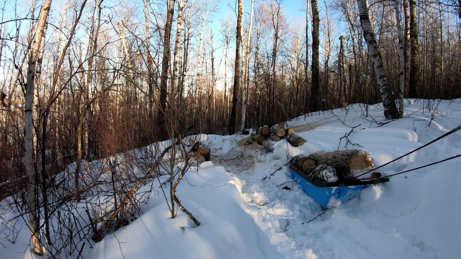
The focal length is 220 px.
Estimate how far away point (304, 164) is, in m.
3.482
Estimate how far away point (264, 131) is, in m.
6.082
